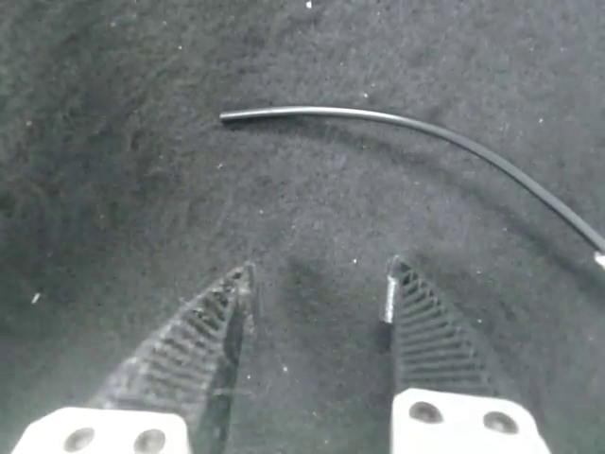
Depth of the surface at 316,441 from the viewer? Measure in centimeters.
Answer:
14.0 cm
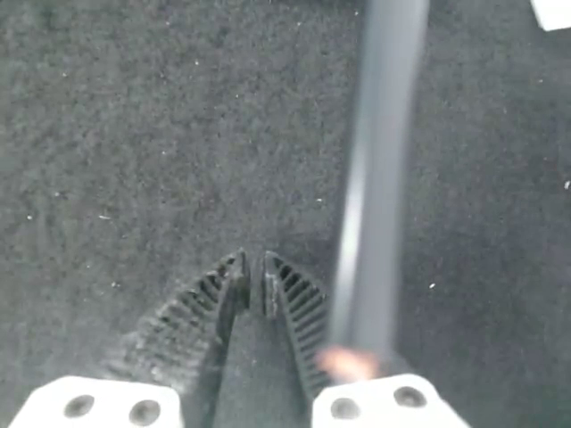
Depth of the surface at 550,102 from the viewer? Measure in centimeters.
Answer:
13.8 cm
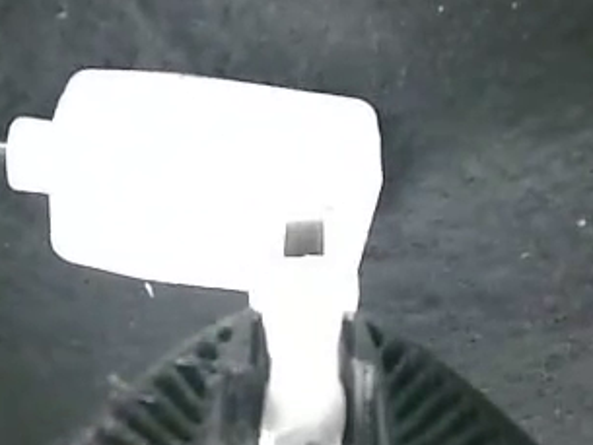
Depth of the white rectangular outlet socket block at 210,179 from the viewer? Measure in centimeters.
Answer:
13.3 cm
